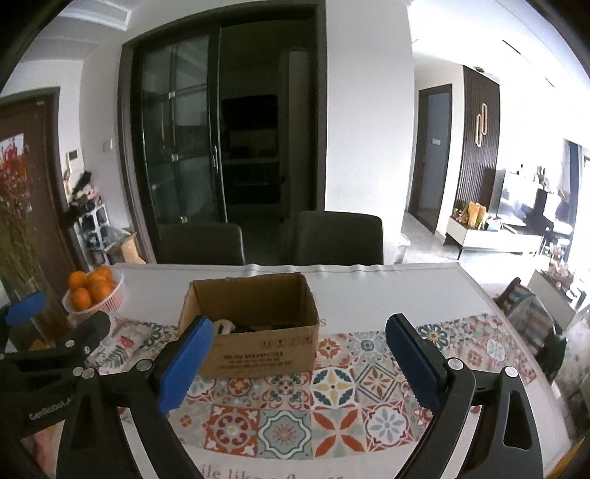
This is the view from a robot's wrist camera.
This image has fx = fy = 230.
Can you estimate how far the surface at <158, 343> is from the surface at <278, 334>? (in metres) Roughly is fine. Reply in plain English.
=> My estimate is 0.4 meters.
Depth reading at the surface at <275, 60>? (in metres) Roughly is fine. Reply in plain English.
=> The camera is 2.3 meters from the surface at <275, 60>.
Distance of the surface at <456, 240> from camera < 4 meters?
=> Yes.
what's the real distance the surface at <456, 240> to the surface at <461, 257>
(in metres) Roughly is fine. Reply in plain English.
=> 0.2 meters
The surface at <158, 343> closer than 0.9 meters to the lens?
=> Yes.
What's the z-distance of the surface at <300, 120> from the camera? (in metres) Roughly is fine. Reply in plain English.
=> 1.4 meters from the camera.
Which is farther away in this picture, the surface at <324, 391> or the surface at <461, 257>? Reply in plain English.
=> The more distant is the surface at <461, 257>.
